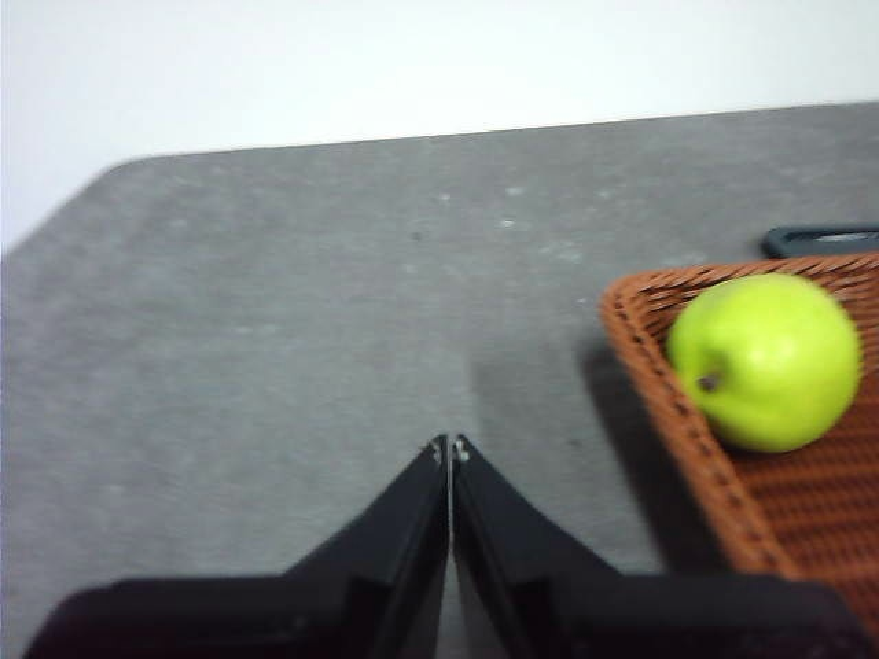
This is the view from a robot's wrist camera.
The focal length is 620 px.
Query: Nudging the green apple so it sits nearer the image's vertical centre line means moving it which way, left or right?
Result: left
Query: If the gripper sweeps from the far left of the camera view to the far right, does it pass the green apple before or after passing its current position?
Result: after
